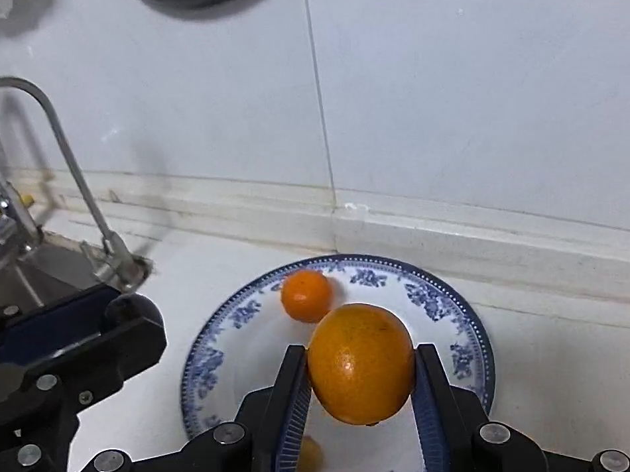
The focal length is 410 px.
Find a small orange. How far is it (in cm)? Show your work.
Location: (304, 292)
Endpoints: (306, 270), (306, 322)
Apparent size = 322 - 270 = 52 px
Actual size ≈ 4.0 cm
Distance = focal length * actual size / apparent size = 410 * 4.0 / 52 = 31.5 cm
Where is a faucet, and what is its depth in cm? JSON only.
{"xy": [120, 261], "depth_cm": 37.6}
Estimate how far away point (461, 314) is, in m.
0.294
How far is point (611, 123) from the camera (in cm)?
23.2
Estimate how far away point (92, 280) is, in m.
0.405
